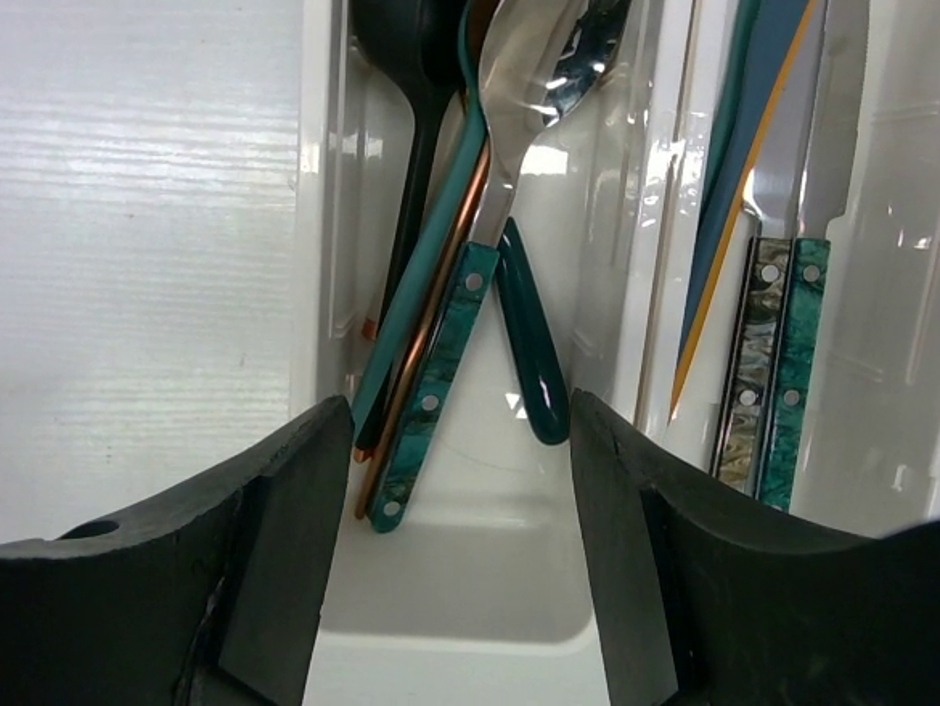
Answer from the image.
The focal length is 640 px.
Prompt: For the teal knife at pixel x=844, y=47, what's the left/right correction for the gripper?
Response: 13.3 centimetres to the right, more or less.

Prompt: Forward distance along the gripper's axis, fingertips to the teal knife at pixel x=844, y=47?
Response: 13.4 centimetres along the approach axis.

